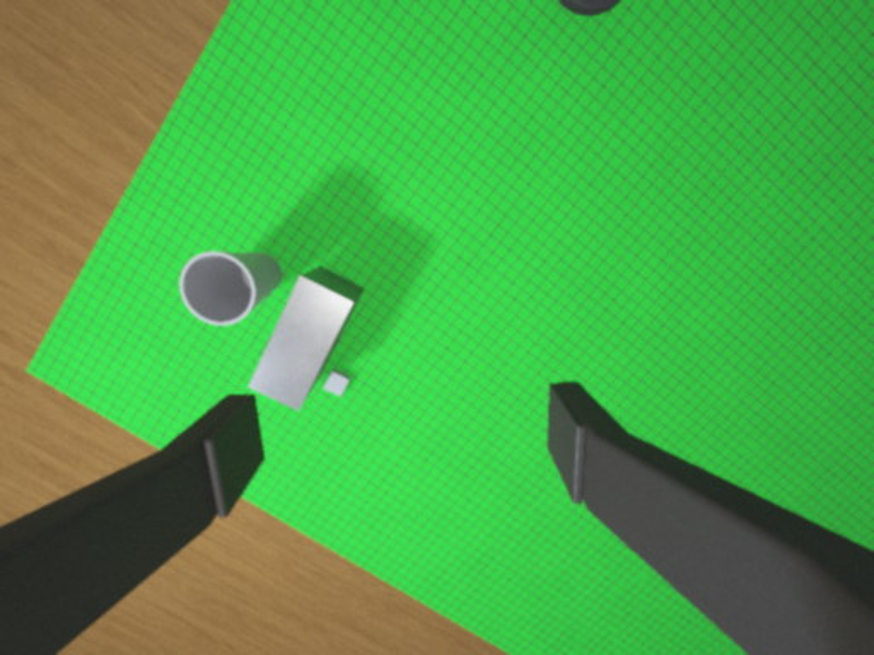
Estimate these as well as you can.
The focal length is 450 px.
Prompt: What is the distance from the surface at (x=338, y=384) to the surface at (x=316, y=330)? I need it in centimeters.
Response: Roughly 11.3 cm

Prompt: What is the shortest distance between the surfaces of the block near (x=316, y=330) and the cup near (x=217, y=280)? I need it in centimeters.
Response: Roughly 2.4 cm

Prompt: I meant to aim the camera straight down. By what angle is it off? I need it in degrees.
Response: Roughly 14 degrees

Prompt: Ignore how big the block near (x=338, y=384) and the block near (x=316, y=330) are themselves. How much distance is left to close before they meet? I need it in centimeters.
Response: Roughly 1.0 cm

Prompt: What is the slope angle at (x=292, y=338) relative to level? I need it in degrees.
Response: Roughly 0 degrees

